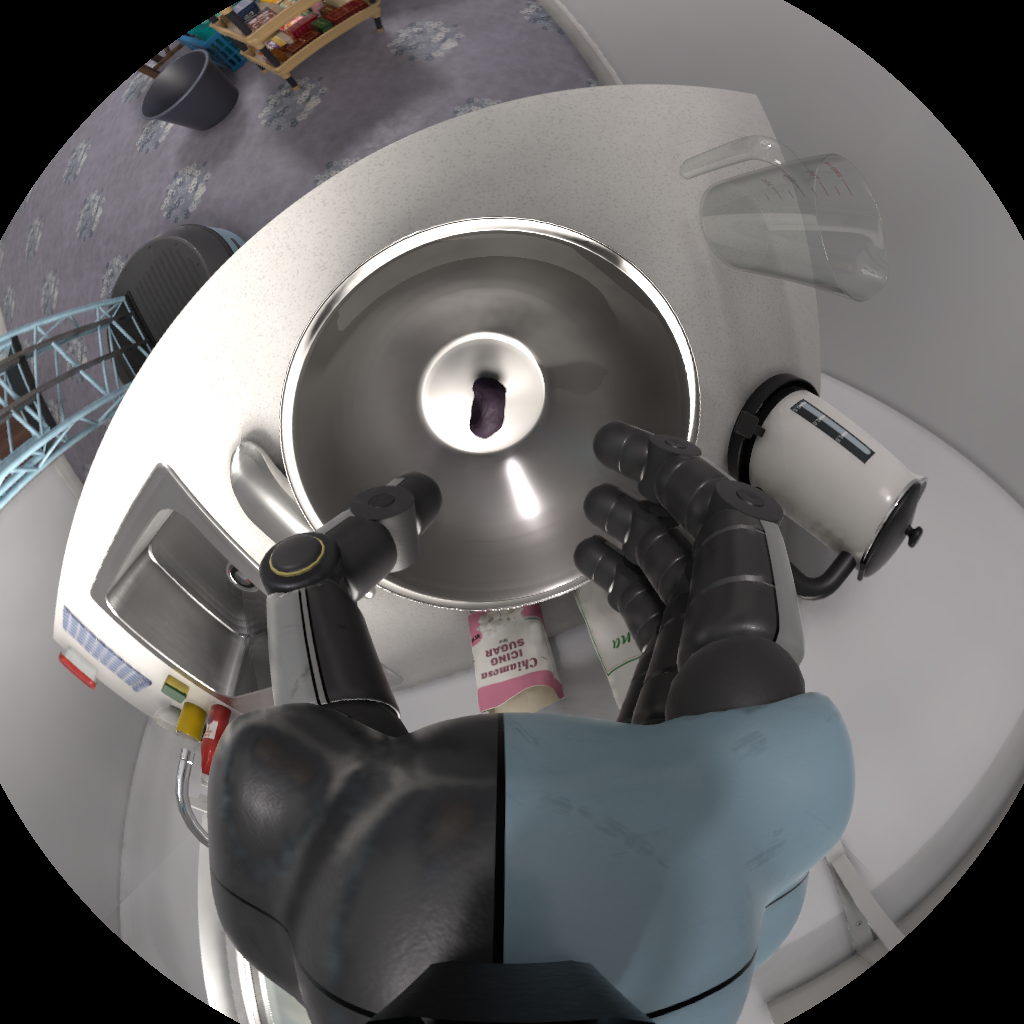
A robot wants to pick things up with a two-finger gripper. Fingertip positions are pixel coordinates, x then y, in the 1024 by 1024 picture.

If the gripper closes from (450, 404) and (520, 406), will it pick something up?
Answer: Yes

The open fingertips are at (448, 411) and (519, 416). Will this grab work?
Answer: Yes

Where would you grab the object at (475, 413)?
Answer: [[459, 400], [512, 405]]

